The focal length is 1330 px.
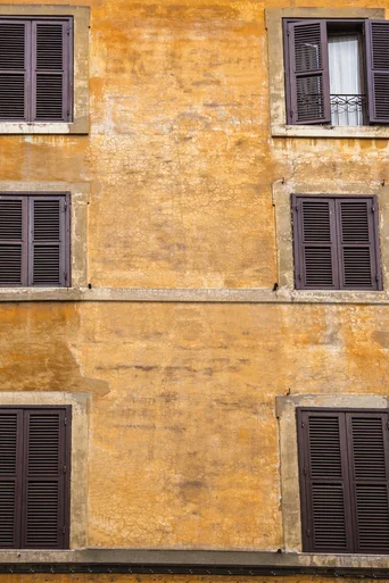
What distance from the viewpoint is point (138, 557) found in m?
17.1

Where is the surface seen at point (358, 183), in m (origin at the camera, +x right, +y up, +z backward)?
(2.34, 1.54, -18.97)

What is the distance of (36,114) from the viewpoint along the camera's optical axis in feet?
62.9

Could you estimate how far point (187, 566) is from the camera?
1710cm

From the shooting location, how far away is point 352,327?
18251mm

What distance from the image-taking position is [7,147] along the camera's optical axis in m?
18.9

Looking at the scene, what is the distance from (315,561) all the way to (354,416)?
2.02 meters

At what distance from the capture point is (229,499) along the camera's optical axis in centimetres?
1748

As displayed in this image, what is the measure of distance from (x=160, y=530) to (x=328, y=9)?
26.6 ft

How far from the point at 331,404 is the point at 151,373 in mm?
2449

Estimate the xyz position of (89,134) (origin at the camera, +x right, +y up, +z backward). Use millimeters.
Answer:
(-1505, 2246, -19080)

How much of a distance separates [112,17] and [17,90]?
5.98 feet

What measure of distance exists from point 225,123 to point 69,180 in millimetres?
2406

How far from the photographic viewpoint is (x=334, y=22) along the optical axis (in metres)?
19.8

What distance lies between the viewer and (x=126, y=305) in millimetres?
18249

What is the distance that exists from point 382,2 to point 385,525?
25.8ft

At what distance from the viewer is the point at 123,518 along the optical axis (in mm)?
17324

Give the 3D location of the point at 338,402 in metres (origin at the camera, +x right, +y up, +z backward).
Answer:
(1.93, -1.49, -17.87)
